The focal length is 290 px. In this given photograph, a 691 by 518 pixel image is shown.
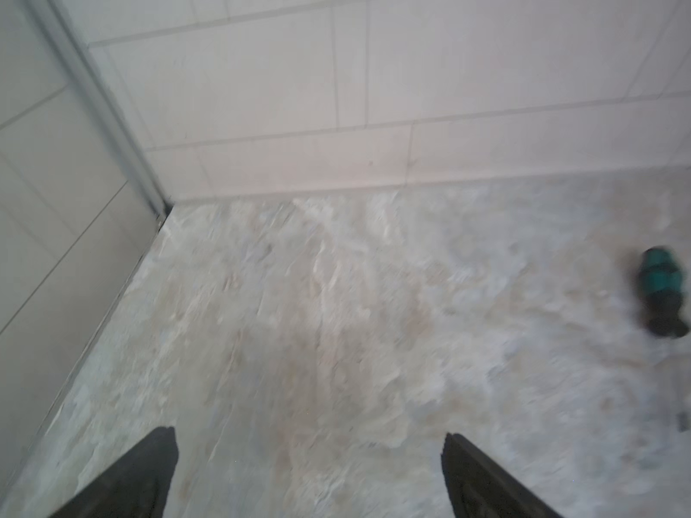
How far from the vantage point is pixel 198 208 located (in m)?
0.419

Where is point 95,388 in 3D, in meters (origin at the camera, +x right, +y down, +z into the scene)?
(-0.242, 0.117, 0.246)

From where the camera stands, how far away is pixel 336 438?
0.221 meters

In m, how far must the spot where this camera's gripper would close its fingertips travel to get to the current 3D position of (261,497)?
0.158

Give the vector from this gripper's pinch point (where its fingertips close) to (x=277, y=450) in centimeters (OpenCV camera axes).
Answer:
(-4.1, 8.5, 12.5)

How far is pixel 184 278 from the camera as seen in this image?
33.1cm

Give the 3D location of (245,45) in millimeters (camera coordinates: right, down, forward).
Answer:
(-118, -232, 338)

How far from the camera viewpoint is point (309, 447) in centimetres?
21.7

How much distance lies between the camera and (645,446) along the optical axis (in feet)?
0.727

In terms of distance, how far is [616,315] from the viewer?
287 millimetres

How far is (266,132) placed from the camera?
40.5cm

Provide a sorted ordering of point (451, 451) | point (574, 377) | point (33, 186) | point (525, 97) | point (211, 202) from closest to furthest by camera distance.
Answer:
1. point (451, 451)
2. point (574, 377)
3. point (33, 186)
4. point (525, 97)
5. point (211, 202)

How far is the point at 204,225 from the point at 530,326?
39.7 cm

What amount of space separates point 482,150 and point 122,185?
0.518 metres

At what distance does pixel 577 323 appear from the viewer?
11.14 inches

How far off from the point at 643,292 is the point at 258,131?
1.487ft

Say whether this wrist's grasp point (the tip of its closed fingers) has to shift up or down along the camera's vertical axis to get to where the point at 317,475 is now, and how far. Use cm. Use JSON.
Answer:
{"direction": "down", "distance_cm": 9.4}

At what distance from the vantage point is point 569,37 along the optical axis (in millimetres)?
355

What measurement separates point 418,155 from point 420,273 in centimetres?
18.9

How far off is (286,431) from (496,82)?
0.425m

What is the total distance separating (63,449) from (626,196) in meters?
0.635

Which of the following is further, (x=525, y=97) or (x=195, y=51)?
(x=525, y=97)

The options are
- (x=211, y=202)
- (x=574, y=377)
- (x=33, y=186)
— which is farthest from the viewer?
(x=211, y=202)

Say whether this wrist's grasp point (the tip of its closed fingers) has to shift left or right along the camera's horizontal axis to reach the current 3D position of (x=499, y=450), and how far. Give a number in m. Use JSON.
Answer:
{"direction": "right", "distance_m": 0.122}

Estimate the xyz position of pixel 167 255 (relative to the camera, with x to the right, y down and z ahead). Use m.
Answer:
(-0.237, -0.004, 0.359)

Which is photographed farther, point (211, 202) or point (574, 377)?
point (211, 202)

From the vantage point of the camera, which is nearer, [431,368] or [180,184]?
[431,368]
